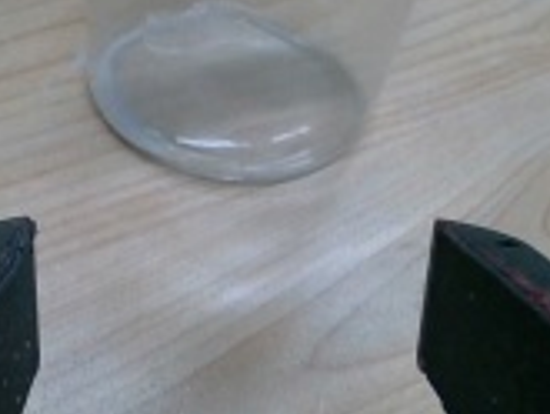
**Question:** Camera-to-cup located at (258, 15) range? Reply in plain English.
**Answer:** Roughly 15.2 cm from the viewpoint.

**Question:** So is the spot at pixel (28, 48) further from the camera than 50 cm, would you say? Yes or no?
**Answer:** No.

**Question:** What distance is there between the cup located at (258, 15) and the spot at pixel (548, 98)? Reply in plain English.
**Answer:** I get 11.3 cm.

**Question:** Estimate how far from the lens the spot at pixel (285, 282) is. Reply in plain English.
**Answer:** The spot at pixel (285, 282) sits about 16.5 cm away.

**Question:** Camera-to-spot at pixel (328, 11) range? Reply in plain English.
**Answer:** Close to 15.6 cm.

**Question:** depth from camera for the spot at pixel (511, 198)
Reply in plain English.
**Answer:** It's about 19.7 cm away.

**Question:** Is the spot at pixel (451, 352) or the spot at pixel (388, 128) the nearer one? Reply in plain English.
**Answer:** The spot at pixel (451, 352), it seems.

**Question:** Say how far the spot at pixel (285, 282) is from the spot at pixel (28, 48). Reply in plain English.
**Answer:** Best guess: 10.2 cm.

